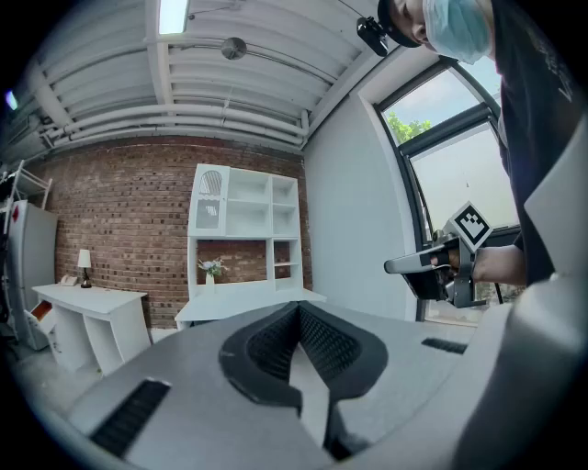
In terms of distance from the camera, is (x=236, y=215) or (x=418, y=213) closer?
(x=418, y=213)

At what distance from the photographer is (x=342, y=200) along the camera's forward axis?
135.7cm

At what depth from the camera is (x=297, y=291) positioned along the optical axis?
1250 millimetres

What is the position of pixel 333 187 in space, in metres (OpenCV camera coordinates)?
(0.419, -0.506, 1.473)

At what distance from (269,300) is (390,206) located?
1.171m

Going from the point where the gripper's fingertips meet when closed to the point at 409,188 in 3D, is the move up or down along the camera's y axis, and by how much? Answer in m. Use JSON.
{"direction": "up", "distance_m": 0.416}

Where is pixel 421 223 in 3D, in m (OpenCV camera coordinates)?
(0.976, -0.074, 0.860)

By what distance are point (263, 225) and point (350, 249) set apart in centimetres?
93.4

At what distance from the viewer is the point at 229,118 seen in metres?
1.243

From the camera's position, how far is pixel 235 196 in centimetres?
139.5

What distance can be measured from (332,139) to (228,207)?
1.411 metres

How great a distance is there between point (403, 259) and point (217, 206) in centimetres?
125.2

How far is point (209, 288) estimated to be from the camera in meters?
1.086

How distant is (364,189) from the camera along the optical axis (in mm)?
1117

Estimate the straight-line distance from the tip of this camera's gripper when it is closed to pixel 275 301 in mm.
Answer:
1001

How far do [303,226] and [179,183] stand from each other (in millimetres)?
1573

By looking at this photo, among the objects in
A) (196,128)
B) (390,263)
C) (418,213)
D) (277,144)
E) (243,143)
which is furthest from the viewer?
(277,144)

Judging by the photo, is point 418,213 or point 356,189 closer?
point 418,213

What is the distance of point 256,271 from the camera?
146.2cm

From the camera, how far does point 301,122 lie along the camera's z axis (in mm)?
1558

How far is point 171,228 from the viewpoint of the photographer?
1.126m

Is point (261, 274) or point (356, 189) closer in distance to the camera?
point (356, 189)

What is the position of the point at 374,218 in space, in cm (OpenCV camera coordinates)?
(64.3, -12.3, 103.9)

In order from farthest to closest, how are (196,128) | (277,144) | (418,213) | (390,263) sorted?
(277,144) > (196,128) > (418,213) > (390,263)

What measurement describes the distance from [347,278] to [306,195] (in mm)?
1229

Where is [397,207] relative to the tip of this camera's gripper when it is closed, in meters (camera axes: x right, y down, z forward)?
(0.725, -0.235, 0.751)

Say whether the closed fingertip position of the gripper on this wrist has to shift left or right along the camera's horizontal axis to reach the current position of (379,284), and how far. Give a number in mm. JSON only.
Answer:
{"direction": "right", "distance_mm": 667}
